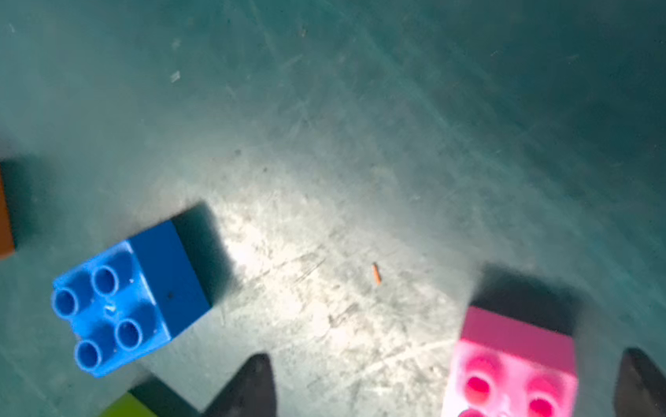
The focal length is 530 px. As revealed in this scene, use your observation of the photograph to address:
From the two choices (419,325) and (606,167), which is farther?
(419,325)

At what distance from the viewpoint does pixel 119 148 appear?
0.194m

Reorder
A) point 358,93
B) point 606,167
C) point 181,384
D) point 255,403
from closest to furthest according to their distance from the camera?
point 255,403, point 606,167, point 358,93, point 181,384

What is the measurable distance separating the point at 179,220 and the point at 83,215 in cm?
3.8

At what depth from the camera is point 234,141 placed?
178 mm

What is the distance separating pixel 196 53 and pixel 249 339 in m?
0.089

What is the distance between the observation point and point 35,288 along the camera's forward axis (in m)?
0.219

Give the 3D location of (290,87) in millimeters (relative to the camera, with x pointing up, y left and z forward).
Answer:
(36, 13, 167)

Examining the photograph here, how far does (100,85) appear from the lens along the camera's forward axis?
19.2 cm

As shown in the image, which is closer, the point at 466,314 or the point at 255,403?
the point at 255,403

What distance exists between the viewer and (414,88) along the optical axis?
153 mm

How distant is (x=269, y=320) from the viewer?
187mm

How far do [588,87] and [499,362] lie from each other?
72 millimetres

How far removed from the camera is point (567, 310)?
15.1cm

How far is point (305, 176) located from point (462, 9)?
6.8cm

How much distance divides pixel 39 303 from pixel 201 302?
67 mm

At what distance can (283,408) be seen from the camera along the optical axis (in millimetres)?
192

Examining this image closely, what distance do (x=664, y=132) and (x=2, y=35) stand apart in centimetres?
21.9

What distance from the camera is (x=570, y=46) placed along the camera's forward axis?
5.28 inches

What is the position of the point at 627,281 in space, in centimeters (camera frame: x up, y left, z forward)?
(-1.9, -8.4, 14.3)

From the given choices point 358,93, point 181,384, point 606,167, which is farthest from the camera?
point 181,384

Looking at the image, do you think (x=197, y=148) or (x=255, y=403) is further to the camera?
(x=197, y=148)

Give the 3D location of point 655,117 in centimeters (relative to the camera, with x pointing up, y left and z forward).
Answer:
(2.3, -8.8, 13.0)
